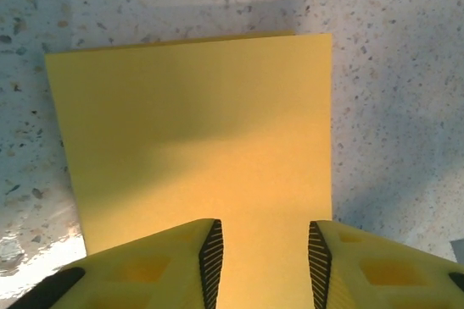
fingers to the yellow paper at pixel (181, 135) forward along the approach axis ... 3.0 cm
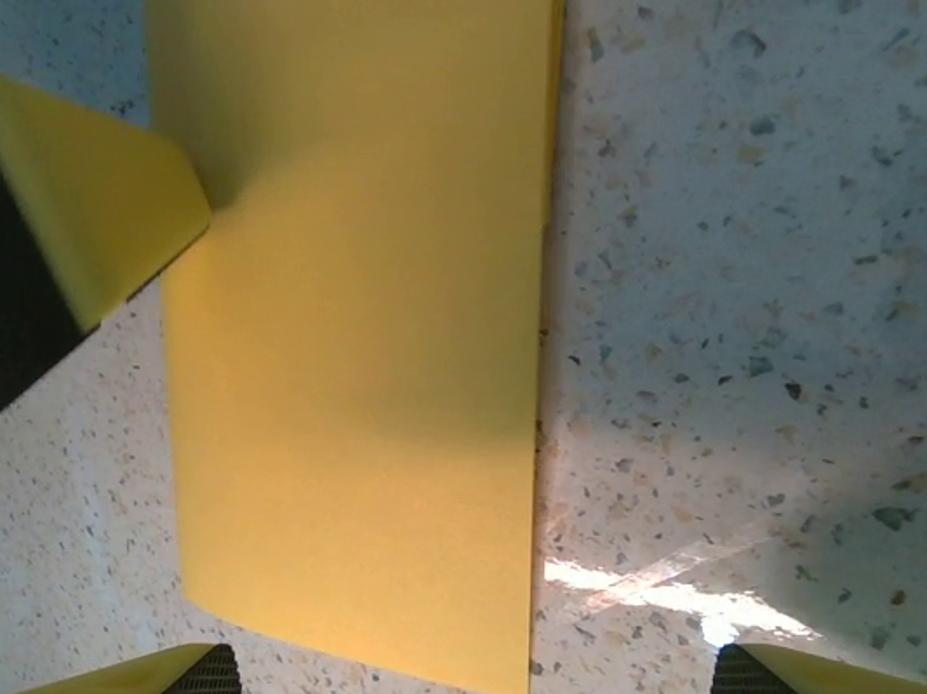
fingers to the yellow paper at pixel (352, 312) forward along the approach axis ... 6.2 cm
